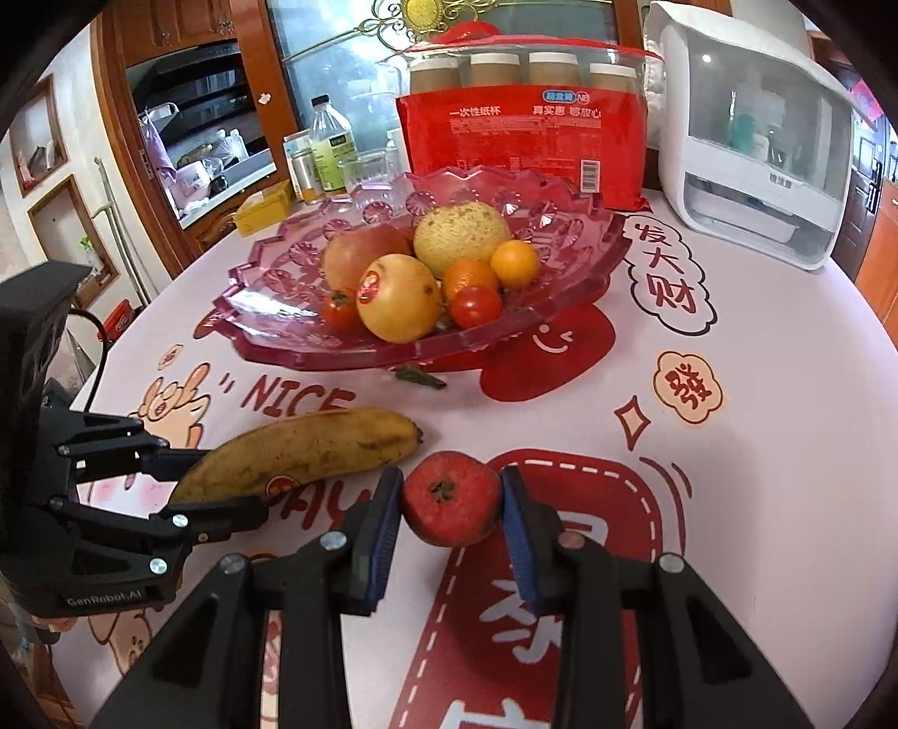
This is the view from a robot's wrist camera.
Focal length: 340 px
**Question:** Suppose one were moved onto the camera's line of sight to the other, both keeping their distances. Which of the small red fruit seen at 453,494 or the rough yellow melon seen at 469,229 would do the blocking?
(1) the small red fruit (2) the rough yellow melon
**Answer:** 1

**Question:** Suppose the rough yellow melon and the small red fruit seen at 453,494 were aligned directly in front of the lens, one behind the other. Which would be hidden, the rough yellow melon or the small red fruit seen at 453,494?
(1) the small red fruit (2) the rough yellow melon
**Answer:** 2

